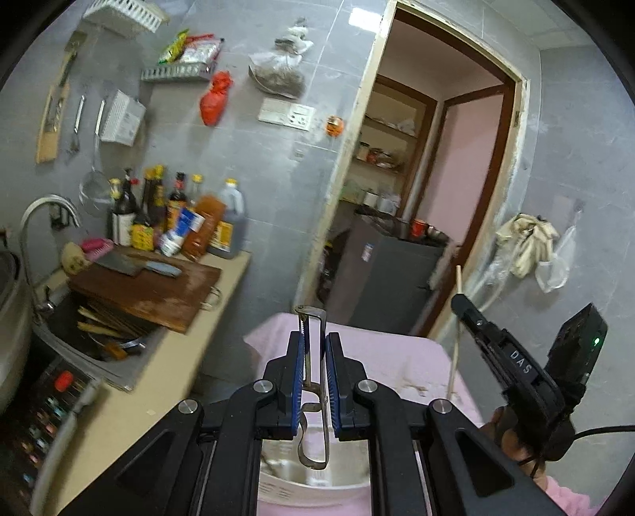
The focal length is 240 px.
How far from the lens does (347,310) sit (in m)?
1.535

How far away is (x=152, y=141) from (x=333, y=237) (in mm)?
1598

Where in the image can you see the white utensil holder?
[314,488]

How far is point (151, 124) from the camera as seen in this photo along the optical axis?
24.34 inches

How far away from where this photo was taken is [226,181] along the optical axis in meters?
0.698

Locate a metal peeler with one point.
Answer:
(312,381)

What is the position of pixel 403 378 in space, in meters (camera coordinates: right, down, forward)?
(0.206, 0.234, 0.505)

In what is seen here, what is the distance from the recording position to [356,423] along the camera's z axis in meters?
0.064

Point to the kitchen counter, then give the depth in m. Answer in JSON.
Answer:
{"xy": [159, 357], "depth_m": 0.358}

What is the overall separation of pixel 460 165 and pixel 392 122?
2.725 ft

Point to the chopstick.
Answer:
(459,281)

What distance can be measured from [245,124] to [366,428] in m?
0.848

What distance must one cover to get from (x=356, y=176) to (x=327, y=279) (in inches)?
38.07

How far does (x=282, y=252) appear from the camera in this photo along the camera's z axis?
87.8 cm

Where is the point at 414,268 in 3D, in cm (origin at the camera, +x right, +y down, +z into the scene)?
(58.5, -4.8, 134.6)

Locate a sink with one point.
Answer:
(94, 334)

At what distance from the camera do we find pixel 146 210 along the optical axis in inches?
23.20

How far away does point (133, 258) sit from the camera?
1.785ft

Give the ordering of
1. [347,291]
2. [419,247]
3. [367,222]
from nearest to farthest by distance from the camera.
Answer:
1. [419,247]
2. [367,222]
3. [347,291]

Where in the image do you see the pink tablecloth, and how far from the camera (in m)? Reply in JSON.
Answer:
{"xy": [381, 353], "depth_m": 0.562}

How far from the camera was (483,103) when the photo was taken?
1025mm

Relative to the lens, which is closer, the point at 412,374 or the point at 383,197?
the point at 412,374

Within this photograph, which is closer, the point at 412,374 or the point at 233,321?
the point at 412,374
